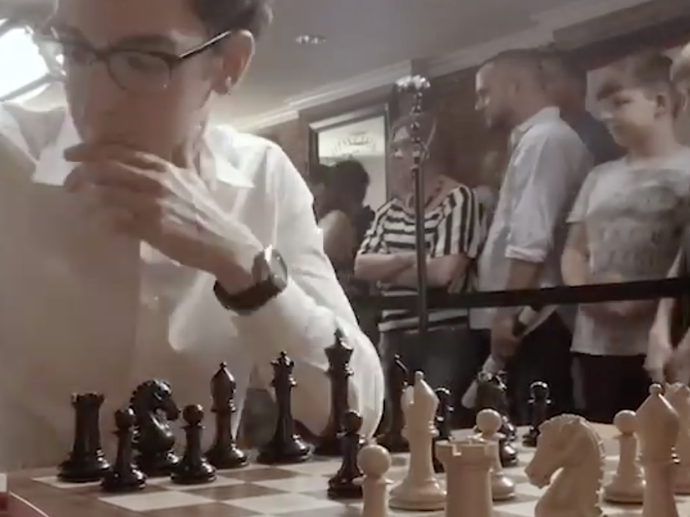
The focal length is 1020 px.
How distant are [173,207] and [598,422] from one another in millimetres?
556

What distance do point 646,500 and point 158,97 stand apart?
596mm

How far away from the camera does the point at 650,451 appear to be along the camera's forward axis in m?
0.54

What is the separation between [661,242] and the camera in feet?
4.83

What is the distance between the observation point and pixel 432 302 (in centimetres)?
121

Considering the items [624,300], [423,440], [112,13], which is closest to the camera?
[423,440]

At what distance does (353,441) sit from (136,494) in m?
0.16

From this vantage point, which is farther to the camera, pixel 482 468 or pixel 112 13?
pixel 112 13

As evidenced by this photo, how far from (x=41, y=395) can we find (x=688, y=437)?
600mm

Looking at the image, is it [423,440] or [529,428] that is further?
[529,428]

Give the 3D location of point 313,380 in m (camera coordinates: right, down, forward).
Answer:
(-0.03, 0.12, 0.97)

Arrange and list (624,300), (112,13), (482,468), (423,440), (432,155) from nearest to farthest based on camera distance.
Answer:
(482,468) < (423,440) < (112,13) < (432,155) < (624,300)

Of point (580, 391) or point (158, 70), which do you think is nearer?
point (158, 70)

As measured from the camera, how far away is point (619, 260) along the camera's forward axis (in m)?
1.43

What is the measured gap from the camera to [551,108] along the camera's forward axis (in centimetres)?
139

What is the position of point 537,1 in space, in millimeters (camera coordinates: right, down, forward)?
(257, -346, 1400)

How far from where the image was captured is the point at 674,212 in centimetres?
148

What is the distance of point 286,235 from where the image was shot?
1.05 metres

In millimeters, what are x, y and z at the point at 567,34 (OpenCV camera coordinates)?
(300, -304, 1414)

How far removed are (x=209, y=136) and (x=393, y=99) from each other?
30cm

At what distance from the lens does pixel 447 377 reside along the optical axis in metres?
1.16

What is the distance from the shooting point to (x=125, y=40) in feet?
3.10

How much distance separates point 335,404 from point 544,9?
715 mm
